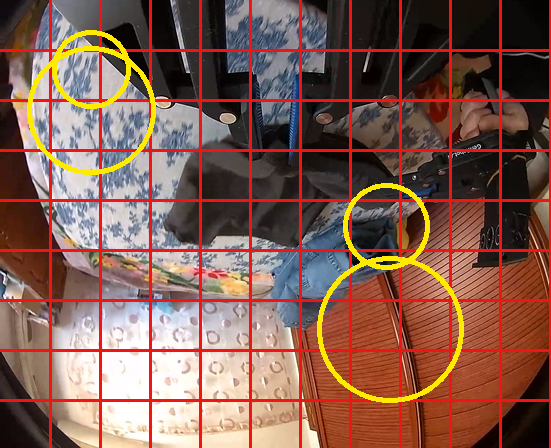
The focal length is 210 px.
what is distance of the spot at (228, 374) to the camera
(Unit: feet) 5.2 feet
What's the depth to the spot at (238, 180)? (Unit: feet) 0.8 feet
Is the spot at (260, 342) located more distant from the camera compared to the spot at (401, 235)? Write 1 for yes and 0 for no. 1
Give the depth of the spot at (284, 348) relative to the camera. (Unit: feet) 6.7 feet
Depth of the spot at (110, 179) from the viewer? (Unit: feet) 0.7 feet
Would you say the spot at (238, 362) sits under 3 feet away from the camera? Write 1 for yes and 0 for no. 0
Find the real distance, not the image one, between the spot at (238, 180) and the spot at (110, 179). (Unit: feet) 0.6 feet
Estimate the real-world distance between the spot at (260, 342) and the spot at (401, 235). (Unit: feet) 6.3 feet
